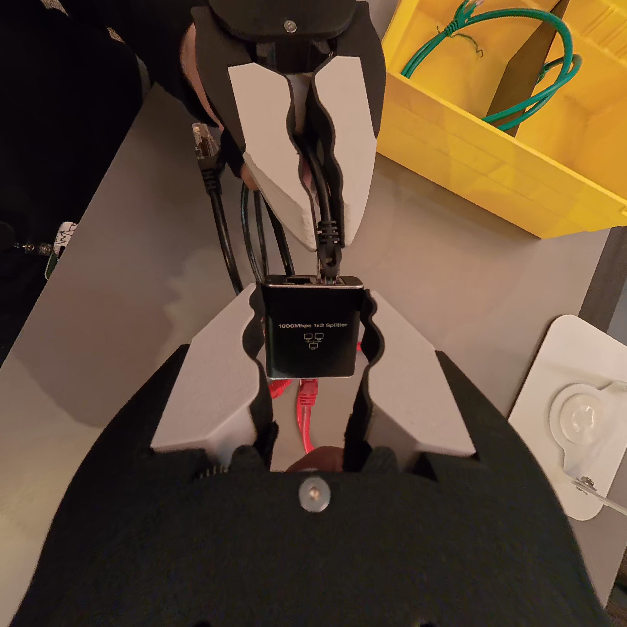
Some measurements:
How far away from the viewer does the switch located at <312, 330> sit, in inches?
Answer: Estimated at 5.6 inches.
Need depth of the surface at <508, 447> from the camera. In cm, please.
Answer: I'd say 6.2 centimeters.
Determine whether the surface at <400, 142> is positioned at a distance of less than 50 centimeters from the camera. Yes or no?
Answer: Yes
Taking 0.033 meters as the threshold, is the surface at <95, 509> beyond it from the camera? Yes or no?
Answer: Yes
